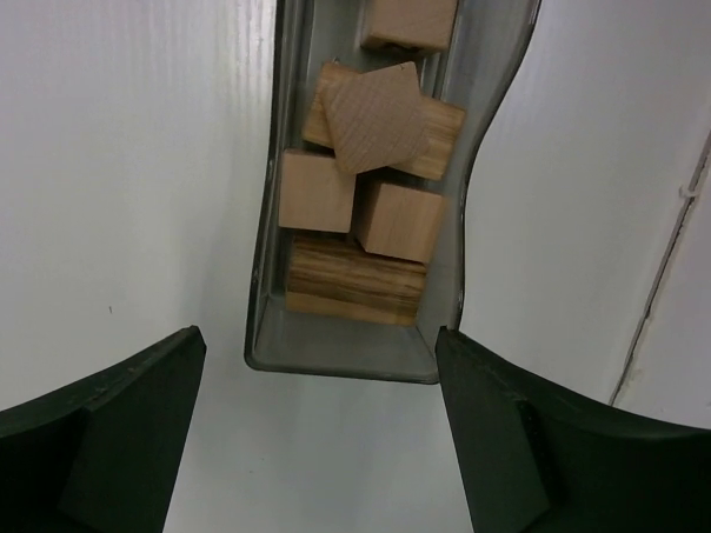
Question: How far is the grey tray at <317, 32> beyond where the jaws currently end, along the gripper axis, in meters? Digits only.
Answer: 0.125

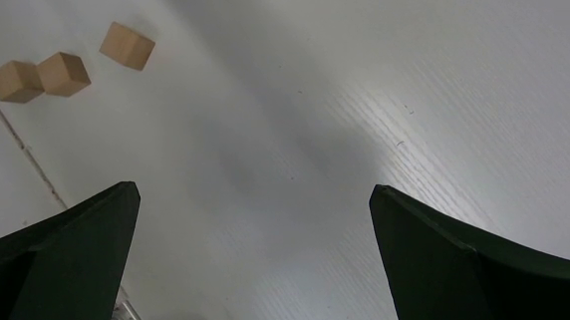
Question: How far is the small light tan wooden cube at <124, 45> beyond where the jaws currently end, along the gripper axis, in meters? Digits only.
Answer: 0.203

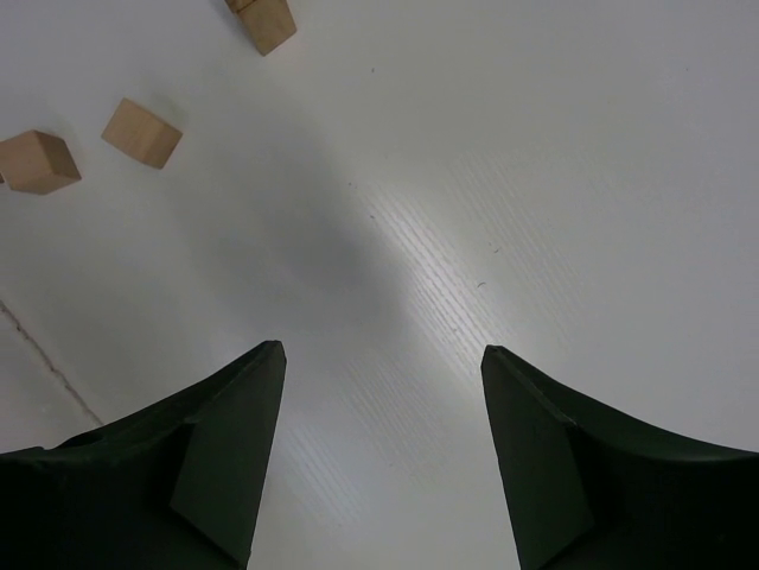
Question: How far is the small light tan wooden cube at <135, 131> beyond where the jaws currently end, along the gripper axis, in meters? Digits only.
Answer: 0.186

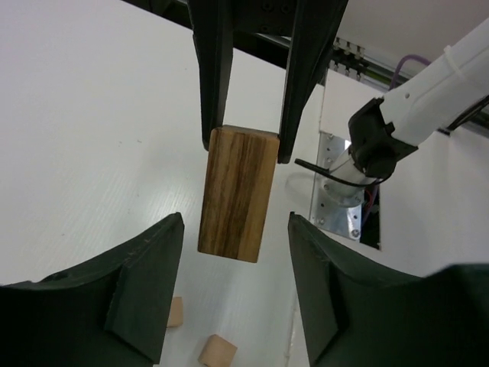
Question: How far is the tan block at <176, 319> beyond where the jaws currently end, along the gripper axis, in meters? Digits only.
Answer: 0.015

